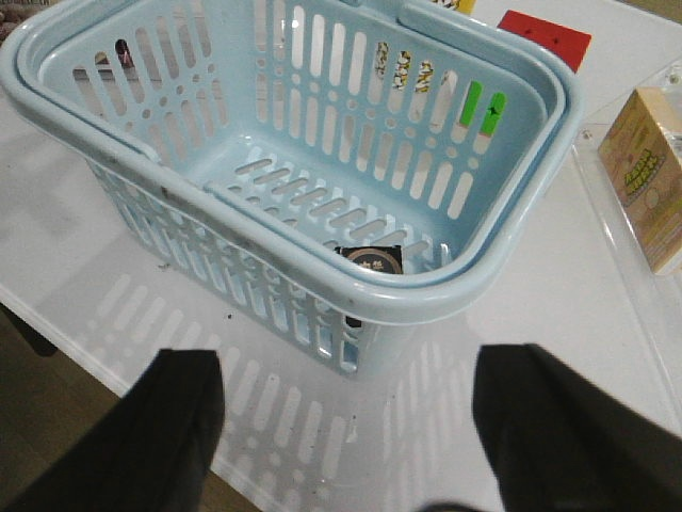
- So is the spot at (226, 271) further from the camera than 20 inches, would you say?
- no
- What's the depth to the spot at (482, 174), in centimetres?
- The spot at (482, 174) sits about 40 centimetres away.
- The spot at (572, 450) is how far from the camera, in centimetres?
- 8 centimetres or so.
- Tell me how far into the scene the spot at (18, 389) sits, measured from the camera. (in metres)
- Somewhere near 1.17 metres.
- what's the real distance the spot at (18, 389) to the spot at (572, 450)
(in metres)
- It's about 1.35 metres.
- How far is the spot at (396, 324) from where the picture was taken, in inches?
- The camera is 9 inches from the spot at (396, 324).
